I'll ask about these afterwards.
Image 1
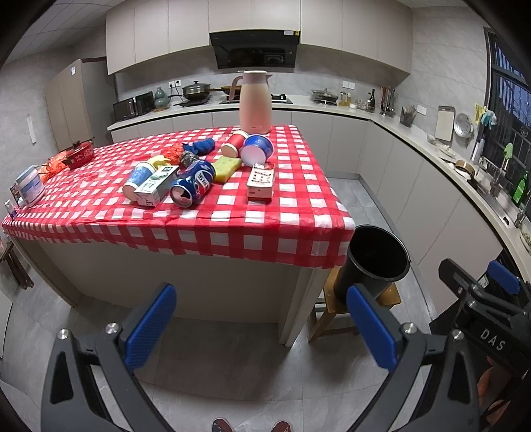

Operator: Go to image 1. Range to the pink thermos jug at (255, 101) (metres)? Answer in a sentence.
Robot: The distance from the camera to the pink thermos jug at (255, 101) is 0.639 m.
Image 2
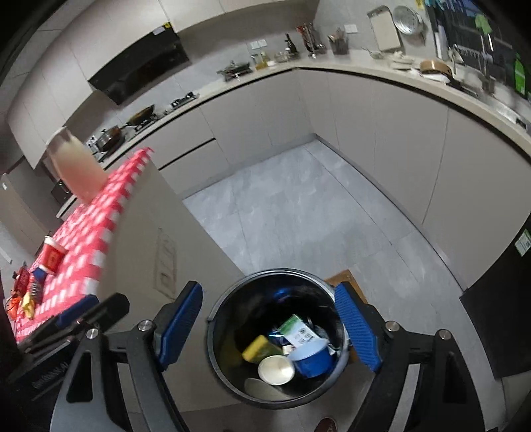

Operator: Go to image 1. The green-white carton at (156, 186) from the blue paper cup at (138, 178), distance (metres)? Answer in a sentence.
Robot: The estimated distance from the blue paper cup at (138, 178) to the green-white carton at (156, 186) is 0.065 m.
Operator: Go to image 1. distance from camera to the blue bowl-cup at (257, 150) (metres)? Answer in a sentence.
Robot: From the lens, the blue bowl-cup at (257, 150) is about 0.471 m away.
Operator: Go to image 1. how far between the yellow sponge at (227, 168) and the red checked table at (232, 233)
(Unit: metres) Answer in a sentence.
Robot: The real-world distance between the yellow sponge at (227, 168) and the red checked table at (232, 233) is approximately 0.191 m.
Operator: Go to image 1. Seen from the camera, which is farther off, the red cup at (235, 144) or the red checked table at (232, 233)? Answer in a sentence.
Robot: From the camera's viewpoint, the farther of the red cup at (235, 144) and the red checked table at (232, 233) is the red cup.
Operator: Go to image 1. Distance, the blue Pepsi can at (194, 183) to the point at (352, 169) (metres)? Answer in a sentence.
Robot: The point at (352, 169) lies at a distance from the blue Pepsi can at (194, 183) of about 2.189 m.
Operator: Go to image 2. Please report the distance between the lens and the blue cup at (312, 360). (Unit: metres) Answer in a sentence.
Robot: In camera coordinates, the blue cup at (312, 360) has a depth of 0.315 m.
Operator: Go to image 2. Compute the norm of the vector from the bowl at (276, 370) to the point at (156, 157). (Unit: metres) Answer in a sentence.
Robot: The direct distance between the bowl at (276, 370) and the point at (156, 157) works out to 1.784 m.
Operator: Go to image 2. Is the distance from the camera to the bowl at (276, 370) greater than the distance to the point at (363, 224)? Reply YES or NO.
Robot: NO
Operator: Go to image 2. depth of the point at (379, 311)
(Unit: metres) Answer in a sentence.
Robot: The camera sees the point at (379, 311) at a depth of 0.790 m.
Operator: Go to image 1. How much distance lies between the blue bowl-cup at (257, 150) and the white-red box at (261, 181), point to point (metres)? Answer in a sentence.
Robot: The blue bowl-cup at (257, 150) and the white-red box at (261, 181) are 0.123 m apart.
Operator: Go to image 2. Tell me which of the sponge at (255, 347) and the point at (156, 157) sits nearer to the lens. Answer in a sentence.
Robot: Weighing the sponge at (255, 347) against the point at (156, 157) for camera distance, the nearer is the sponge at (255, 347).
